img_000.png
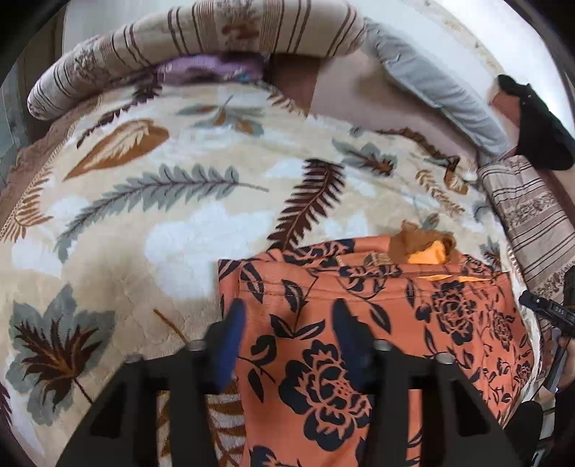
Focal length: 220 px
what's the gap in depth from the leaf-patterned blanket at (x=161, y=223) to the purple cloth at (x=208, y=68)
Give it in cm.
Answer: 9.8
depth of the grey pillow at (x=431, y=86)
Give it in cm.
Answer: 32.1
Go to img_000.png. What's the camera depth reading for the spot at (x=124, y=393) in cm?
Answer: 4.7
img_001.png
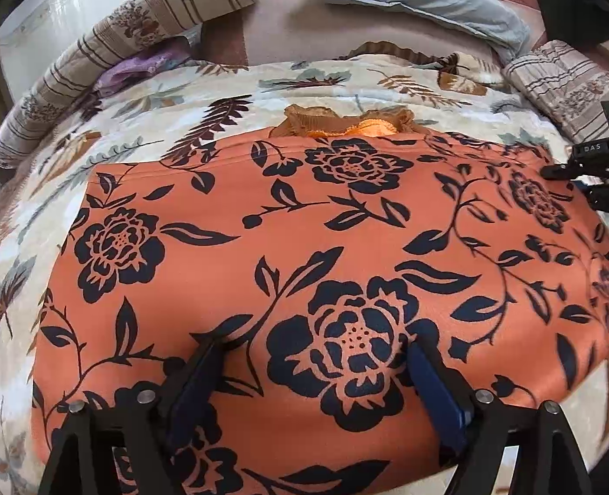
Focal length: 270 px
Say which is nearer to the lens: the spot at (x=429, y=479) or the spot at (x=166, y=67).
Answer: spot at (x=429, y=479)
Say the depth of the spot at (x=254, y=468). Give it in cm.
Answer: 7.0
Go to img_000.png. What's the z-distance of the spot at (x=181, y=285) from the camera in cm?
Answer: 15.9
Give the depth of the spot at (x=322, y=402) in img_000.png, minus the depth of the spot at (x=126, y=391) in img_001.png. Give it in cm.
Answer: 2.7
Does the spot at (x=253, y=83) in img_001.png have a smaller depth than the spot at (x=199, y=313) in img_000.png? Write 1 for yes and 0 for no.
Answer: 0
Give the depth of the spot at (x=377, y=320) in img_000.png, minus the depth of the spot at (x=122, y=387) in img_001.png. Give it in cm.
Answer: 7.3
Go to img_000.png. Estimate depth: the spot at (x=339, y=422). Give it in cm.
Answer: 10.8
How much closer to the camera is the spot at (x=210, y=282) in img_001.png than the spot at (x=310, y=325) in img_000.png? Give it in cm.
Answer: 2.4
